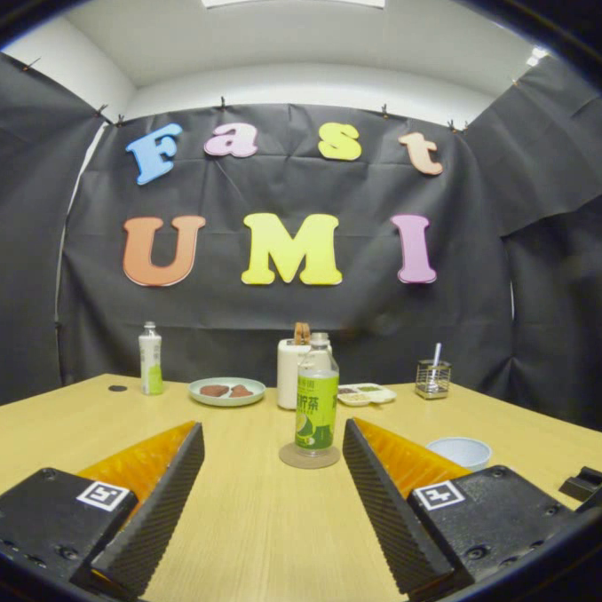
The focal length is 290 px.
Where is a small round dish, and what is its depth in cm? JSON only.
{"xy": [223, 401], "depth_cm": 59.1}
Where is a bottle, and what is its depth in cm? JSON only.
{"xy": [148, 339], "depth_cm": 63.3}
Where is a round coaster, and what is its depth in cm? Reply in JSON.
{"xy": [290, 455], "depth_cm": 36.8}
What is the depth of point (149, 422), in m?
0.46
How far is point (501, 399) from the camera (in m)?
0.82
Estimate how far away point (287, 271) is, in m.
0.92
